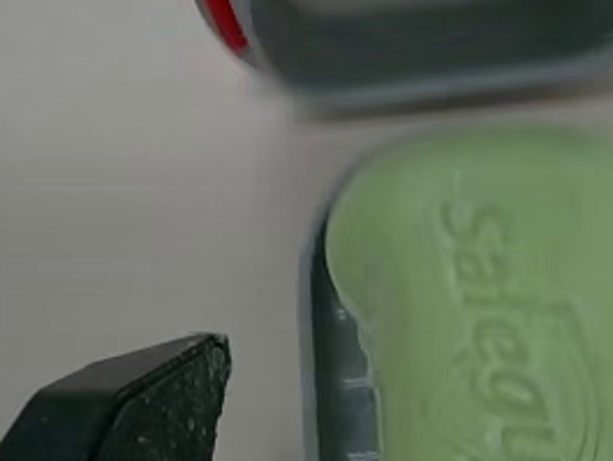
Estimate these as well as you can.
Identify the one closer to the camera: the spot at pixel (412, 320) or the spot at pixel (301, 383).
the spot at pixel (412, 320)
Which object has the greater depth, the spot at pixel (438, 5) or the spot at pixel (213, 378)?
the spot at pixel (438, 5)
If I'm looking through this camera, how far away is the spot at pixel (250, 142)?
169 millimetres
depth of the spot at pixel (523, 8)
151 millimetres
how far away is the spot at pixel (109, 432) from the camera in this shot
71 millimetres
Quick check: how far is the spot at pixel (412, 320) from the spot at pixel (438, 5)?
63 millimetres
Distance from the spot at pixel (523, 8) to the spot at pixel (213, 378)?
86 millimetres
